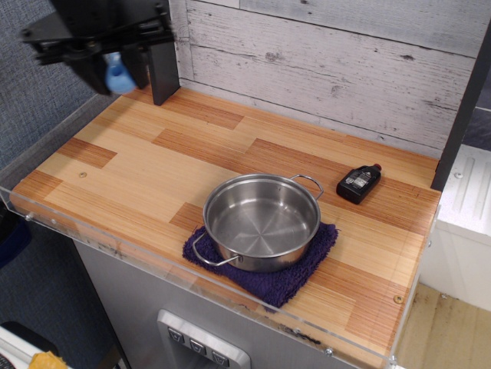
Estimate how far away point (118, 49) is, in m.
0.337
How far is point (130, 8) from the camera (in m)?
0.318
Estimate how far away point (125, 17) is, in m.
0.315
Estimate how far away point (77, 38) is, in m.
0.314
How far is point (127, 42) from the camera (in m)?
0.325
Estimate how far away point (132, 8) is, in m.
0.317
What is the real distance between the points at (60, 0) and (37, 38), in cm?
4.5
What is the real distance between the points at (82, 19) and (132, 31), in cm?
3.5
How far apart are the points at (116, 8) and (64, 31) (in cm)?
3.9
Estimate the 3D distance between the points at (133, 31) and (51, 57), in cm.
6.5
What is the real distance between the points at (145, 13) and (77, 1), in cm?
4.5
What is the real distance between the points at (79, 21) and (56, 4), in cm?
1.8
